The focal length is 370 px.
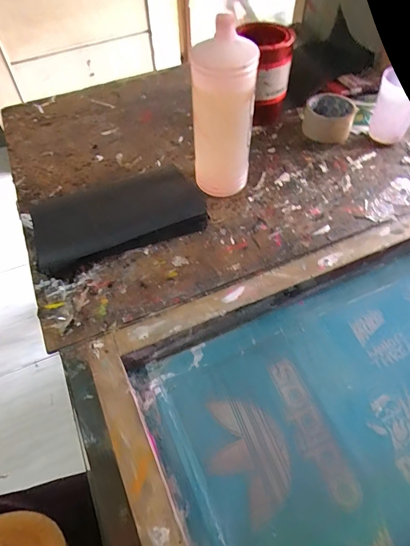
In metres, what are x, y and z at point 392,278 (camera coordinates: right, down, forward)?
(0.247, 0.007, 0.482)

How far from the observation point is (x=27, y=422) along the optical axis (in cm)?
101.7

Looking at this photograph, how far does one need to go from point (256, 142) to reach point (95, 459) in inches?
22.20

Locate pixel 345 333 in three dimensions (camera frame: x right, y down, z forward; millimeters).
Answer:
(167, 73, 437)

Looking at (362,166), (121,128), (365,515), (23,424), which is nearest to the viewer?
(365,515)

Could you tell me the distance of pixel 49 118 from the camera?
29.36 inches

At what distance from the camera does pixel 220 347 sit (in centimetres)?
42.9

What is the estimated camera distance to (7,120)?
760 mm

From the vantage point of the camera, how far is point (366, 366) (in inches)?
16.31

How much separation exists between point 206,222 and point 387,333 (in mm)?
285

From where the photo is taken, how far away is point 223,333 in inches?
17.29

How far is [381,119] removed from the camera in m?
0.643

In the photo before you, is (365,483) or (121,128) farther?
(121,128)

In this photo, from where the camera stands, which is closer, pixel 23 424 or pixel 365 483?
pixel 365 483

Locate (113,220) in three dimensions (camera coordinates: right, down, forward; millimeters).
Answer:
(-140, -81, 557)

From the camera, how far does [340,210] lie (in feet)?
1.864

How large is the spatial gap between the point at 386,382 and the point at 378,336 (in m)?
0.054

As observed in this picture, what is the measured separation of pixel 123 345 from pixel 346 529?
26.7cm

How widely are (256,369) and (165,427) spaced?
0.383ft

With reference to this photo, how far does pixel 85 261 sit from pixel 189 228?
6.06 inches

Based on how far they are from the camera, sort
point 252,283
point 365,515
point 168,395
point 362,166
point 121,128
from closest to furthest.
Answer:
point 365,515 → point 168,395 → point 252,283 → point 362,166 → point 121,128

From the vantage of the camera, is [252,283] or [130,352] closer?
[130,352]

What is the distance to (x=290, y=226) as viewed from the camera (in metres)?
0.547
